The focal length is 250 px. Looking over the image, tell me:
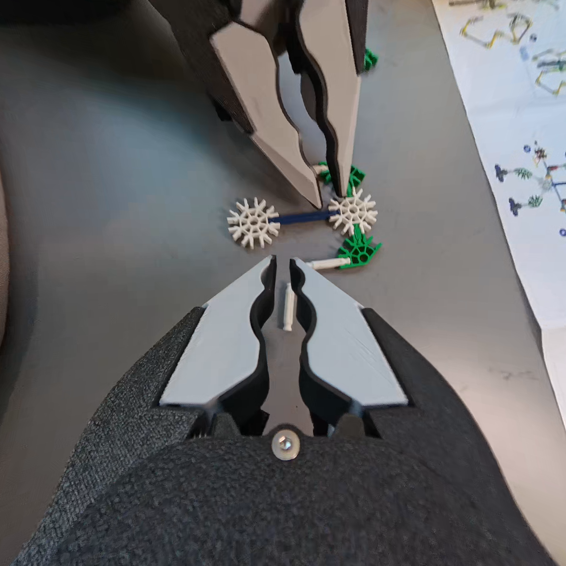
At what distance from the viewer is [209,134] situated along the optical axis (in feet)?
0.650

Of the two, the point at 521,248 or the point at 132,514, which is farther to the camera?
the point at 521,248

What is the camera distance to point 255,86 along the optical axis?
0.416 feet

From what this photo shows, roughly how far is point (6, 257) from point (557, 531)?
39.6cm

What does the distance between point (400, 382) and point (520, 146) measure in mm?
269

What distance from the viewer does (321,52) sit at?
0.415ft

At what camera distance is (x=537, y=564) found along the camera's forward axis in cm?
4.0

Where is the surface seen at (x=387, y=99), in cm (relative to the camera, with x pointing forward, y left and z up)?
(21.4, -9.0, 15.8)

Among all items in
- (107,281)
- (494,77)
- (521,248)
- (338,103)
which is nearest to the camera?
(338,103)

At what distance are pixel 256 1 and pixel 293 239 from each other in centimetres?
12.5

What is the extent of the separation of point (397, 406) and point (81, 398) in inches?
7.43

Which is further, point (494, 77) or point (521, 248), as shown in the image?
point (494, 77)

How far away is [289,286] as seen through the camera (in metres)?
0.178

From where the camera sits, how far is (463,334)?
0.593 feet

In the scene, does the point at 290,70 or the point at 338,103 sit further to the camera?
the point at 290,70

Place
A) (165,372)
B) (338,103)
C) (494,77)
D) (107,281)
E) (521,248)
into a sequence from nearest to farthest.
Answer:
(165,372), (338,103), (107,281), (521,248), (494,77)

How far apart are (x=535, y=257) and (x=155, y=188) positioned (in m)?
0.302

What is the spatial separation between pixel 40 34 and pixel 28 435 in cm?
30.2

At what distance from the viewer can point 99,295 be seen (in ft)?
0.559

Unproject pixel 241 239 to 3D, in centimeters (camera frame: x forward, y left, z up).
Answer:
(18.5, 3.1, 3.3)

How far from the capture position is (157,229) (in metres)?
0.182

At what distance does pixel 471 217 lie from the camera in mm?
199

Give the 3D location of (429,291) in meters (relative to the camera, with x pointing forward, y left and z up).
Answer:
(0.185, -0.110, -0.006)
